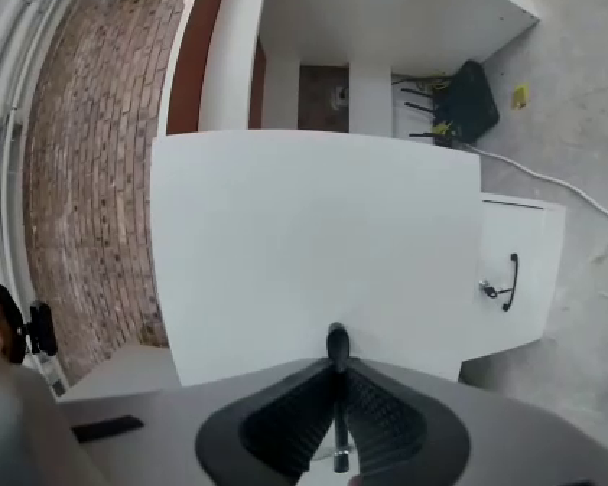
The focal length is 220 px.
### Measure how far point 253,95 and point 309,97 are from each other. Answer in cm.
26.5 cm

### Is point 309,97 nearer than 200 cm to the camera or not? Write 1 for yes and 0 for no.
1

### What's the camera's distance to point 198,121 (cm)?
30.0 cm.

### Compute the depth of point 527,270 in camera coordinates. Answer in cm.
Roughly 29.8 cm.

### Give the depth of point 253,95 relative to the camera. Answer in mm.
It's roughly 582 mm from the lens.

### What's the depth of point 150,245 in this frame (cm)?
89.2 cm or so.

